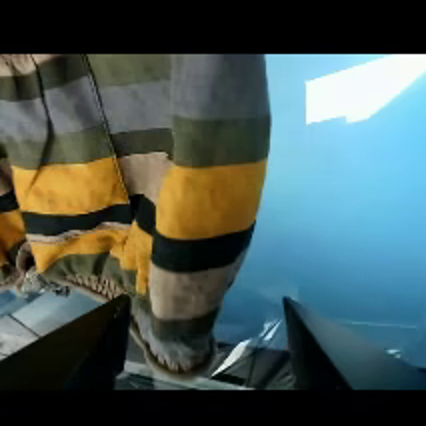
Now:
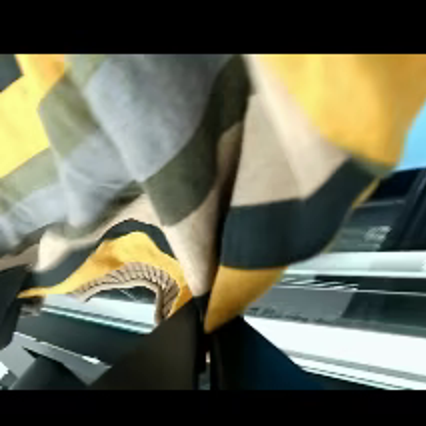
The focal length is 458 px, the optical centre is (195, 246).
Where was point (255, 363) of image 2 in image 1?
on the gripper
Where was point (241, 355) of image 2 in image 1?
on the gripper
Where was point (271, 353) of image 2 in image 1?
on the gripper
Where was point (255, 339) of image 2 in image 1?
on the gripper
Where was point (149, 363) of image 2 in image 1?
on the gripper
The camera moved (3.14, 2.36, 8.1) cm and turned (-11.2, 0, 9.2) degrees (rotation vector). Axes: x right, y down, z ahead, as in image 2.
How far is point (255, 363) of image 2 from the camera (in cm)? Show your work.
Same point in image 1: it moves with the camera, so can't triangulate
Estimated depth ≈ 10.9 cm
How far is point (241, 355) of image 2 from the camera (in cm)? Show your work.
Same point in image 1: it moves with the camera, so can't triangulate
Estimated depth ≈ 11.3 cm
